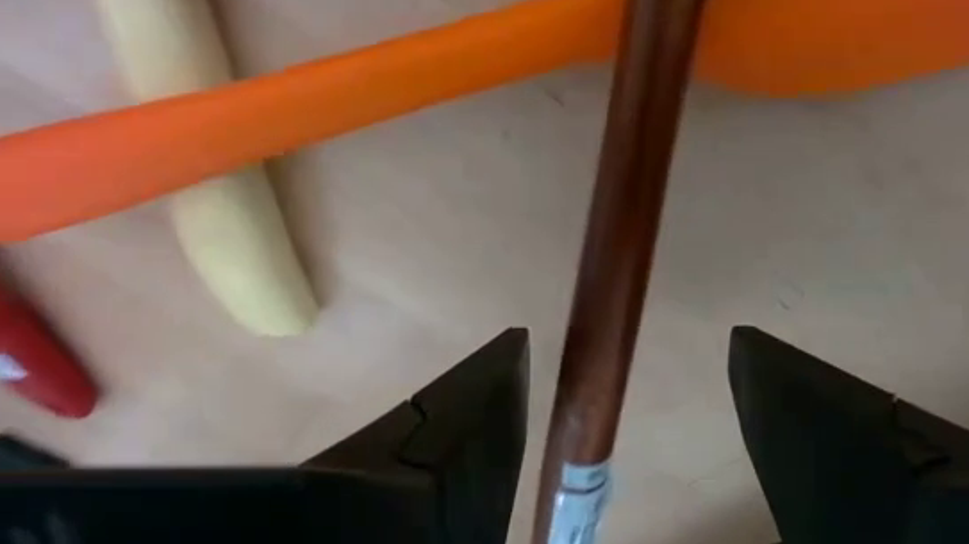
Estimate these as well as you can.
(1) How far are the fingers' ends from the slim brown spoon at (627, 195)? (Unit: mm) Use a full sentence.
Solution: The straight-line distance between the gripper tips and the slim brown spoon at (627, 195) is 42 millimeters.
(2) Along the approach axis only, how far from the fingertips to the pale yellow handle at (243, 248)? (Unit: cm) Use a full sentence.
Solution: For the fingertips to be even with the pale yellow handle at (243, 248), the arm must advance 0.6 centimeters.
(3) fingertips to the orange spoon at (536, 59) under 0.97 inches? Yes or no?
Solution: No
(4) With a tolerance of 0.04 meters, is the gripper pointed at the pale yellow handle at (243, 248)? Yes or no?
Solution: No
